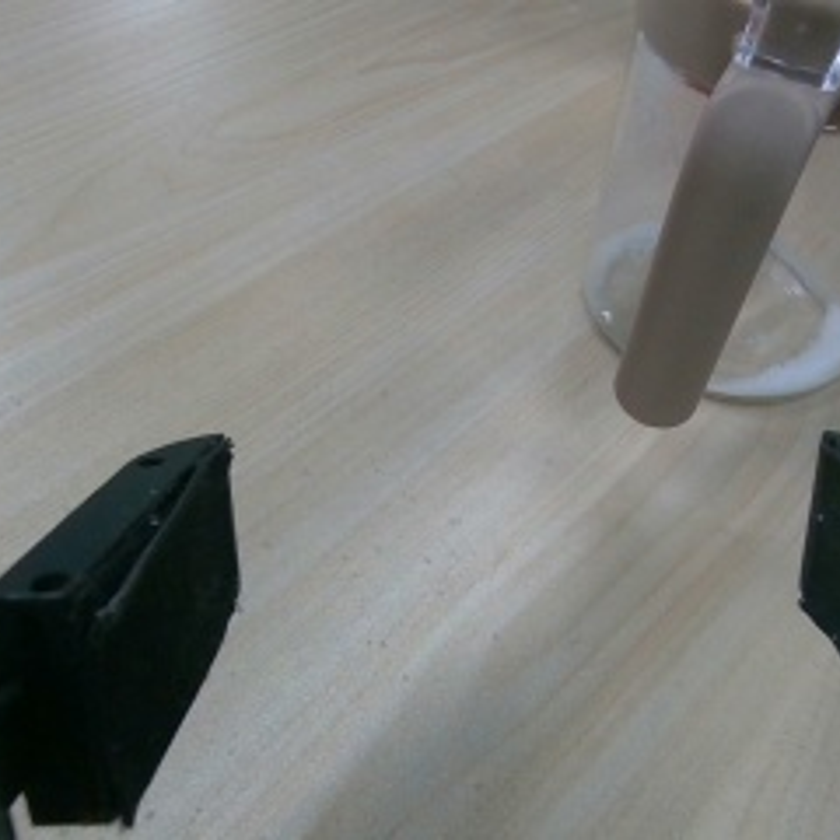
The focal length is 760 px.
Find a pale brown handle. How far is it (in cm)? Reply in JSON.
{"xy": [764, 117], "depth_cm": 11.7}
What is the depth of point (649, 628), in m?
0.16
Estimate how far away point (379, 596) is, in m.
0.16
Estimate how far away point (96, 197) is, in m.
0.24
